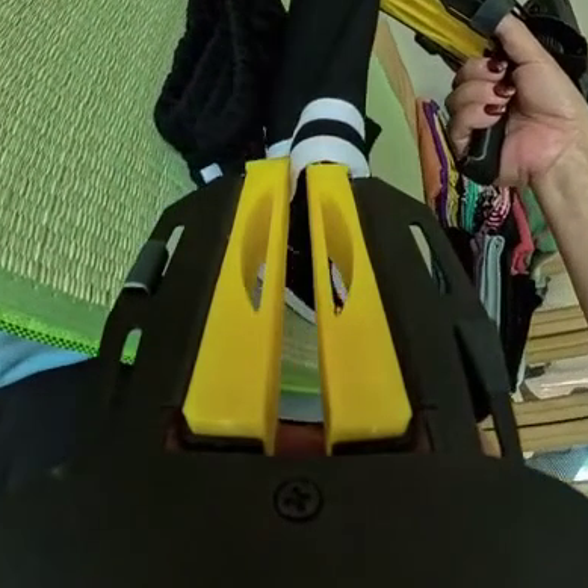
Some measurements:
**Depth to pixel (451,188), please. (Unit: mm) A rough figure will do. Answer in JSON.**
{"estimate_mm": 1413}

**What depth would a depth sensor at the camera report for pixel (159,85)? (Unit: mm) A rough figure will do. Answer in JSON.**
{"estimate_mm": 282}

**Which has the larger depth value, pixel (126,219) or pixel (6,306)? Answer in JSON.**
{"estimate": "pixel (126,219)"}

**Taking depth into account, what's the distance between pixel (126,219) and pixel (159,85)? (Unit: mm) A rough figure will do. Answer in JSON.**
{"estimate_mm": 115}

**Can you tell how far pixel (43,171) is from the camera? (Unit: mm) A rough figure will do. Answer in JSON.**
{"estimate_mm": 196}

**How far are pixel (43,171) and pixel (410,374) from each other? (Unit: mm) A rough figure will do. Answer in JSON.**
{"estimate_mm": 209}

